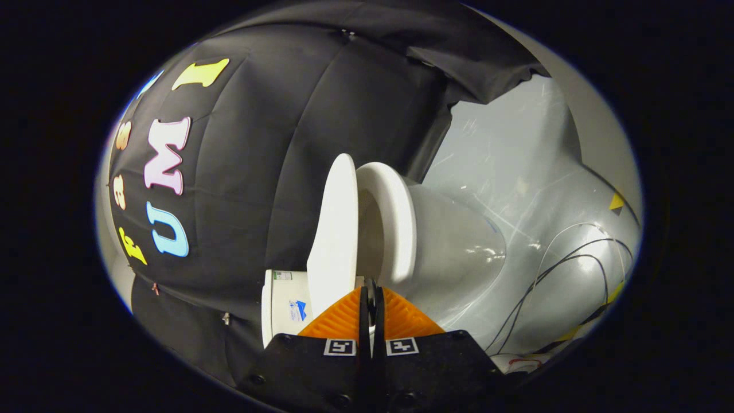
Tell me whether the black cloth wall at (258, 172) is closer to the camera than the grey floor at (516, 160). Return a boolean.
False
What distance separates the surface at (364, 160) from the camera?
80.8 centimetres
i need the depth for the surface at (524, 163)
41.7 centimetres
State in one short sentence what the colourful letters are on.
The colourful letters are on the black cloth.
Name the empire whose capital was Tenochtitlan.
The Aztec Empire
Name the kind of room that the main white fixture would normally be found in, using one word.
Bathroom
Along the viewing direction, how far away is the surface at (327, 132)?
67.7 centimetres
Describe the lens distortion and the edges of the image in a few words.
Strong fisheye distortion with dark edges
